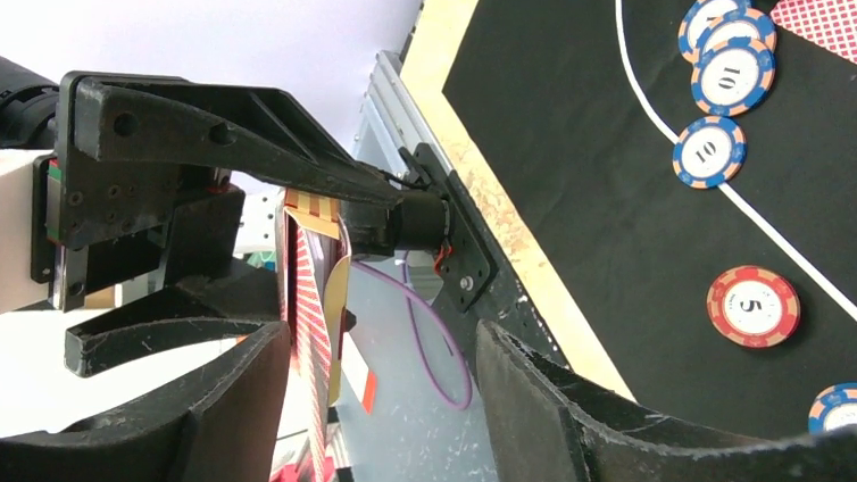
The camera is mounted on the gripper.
Lining my fingers up with the red chip at column 751, row 297 takes a sideways move of 7.4 inches to the right.
Along the gripper's pointing direction, the blue chip at column 734, row 69 lies ahead of the fingertips by 6.7 inches.
Depth-wise, along the approach, the red chip at column 751, row 297 lies in front of the fingers by 3.0 inches.
The arm's lateral step to align the jaws with the blue chip at column 734, row 69 is 7.4 inches to the right.
